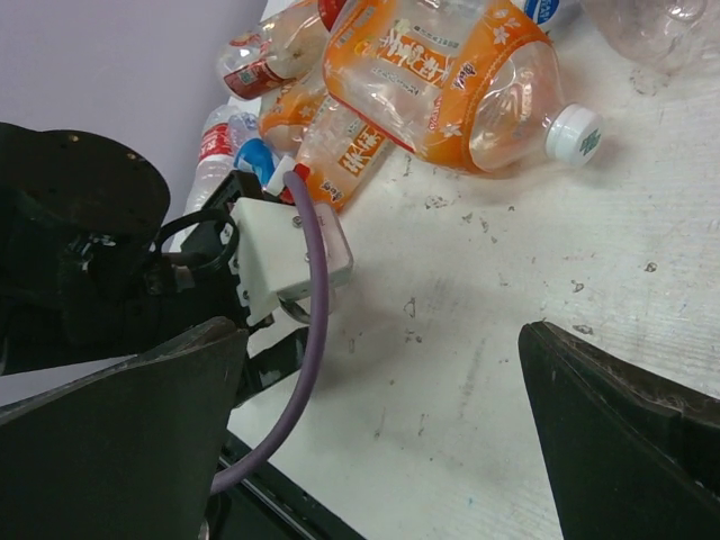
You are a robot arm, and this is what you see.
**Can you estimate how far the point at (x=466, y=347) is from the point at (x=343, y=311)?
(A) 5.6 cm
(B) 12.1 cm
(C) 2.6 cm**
(B)

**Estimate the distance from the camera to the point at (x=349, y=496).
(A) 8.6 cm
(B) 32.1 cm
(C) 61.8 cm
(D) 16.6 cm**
(B)

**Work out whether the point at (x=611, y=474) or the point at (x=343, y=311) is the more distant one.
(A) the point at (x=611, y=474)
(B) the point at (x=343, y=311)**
(B)

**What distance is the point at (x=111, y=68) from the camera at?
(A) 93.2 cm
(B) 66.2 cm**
(B)

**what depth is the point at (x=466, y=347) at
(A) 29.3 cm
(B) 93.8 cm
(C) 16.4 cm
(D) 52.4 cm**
(A)

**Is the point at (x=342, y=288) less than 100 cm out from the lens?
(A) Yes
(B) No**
(A)

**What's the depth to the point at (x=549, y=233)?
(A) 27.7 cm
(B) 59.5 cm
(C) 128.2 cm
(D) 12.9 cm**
(A)

